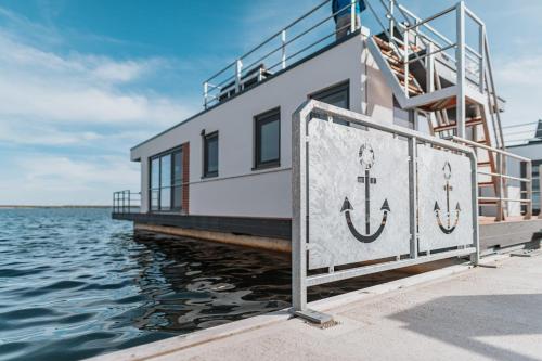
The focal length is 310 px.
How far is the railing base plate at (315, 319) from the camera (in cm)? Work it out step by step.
Edge pixels: (293, 311), (336, 324)
Physical size ~ 27.6 cm
Size in the image = sqrt((336 - 293)**2 + (324 - 311)**2) = 45 px
Distance from the camera = focal length * physical size / size in the image = 310 * 27.6 / 45 = 190.1 cm
